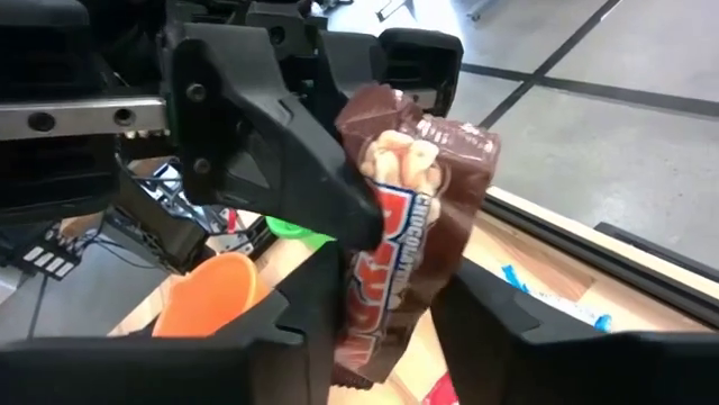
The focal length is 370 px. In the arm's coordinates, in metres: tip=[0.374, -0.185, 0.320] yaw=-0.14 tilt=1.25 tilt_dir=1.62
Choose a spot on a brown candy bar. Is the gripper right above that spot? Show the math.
Brown candy bar: at (425, 156)
Where the gripper would land: (393, 263)
Gap right in the image ≈ 0.024 m
Gap up in the image ≈ -0.007 m (as if seen from straight overhead; perspective puts the point's pixel above the landing spot)
Image right, in the arm's axes = (cos(yaw), sin(yaw)) = (cos(-0.14), sin(-0.14)) = (0.990, -0.140)
Image up, in the arm's axes = (-sin(yaw), cos(yaw)) = (0.140, 0.990)
Move = gap right * image right + gap up * image up = 0.024 * (0.990, -0.140) + (-0.007) * (0.140, 0.990) = (0.023, -0.010) m
Goal = tip + move = (0.374, -0.185) + (0.023, -0.010) = (0.397, -0.195) m
Length of the move = sqrt(0.023^2 + (-0.010)^2) = 0.025 m
Lined up (within 0.02 m)? 0.025 >= 0.02, so no
